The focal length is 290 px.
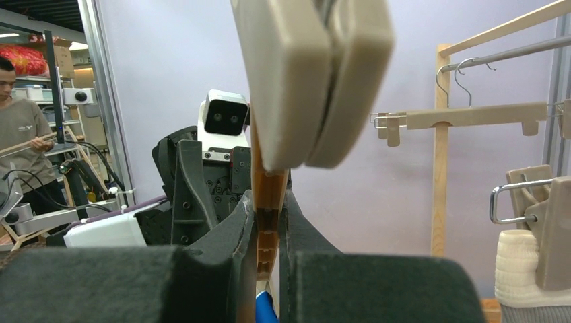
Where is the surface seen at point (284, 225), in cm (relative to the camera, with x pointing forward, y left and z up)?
(9.8, -0.1, -2.2)

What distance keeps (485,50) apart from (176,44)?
0.668 metres

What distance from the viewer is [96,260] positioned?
3.3cm

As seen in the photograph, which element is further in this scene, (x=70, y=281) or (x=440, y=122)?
(x=440, y=122)

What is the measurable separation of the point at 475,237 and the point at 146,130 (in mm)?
858

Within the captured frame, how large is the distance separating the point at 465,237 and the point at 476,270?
9.5 cm

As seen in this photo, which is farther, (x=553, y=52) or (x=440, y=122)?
(x=553, y=52)

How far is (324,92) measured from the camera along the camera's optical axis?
55 mm

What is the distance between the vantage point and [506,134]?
0.658 metres

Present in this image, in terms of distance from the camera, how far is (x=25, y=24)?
3971 millimetres

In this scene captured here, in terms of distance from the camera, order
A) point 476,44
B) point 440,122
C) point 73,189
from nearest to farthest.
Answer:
point 476,44 → point 440,122 → point 73,189

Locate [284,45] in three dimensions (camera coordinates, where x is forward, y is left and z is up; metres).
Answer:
(0.050, 0.000, 0.020)

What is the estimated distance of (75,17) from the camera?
413.5 centimetres

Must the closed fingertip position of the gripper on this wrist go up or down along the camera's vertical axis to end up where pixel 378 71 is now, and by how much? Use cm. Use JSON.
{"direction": "up", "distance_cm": 3.6}

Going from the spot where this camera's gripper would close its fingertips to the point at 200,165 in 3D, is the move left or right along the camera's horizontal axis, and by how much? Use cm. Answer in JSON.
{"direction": "left", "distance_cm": 6.5}

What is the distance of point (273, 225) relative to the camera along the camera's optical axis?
97 mm

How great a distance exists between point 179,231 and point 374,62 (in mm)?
227

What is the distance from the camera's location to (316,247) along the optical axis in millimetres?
78

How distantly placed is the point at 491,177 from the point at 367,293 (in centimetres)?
81.4

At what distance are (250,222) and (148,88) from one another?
0.694 meters

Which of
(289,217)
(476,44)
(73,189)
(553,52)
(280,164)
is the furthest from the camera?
(73,189)

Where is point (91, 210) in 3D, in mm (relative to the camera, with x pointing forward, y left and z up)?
(697, 463, -123)

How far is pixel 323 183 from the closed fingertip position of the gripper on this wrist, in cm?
57.6

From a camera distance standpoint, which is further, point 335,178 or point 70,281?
point 335,178

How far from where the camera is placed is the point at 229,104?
29.8cm

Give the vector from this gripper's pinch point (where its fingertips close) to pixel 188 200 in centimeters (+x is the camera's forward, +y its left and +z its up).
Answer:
(9.5, 7.4, -1.5)

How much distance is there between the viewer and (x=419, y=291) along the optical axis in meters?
0.031
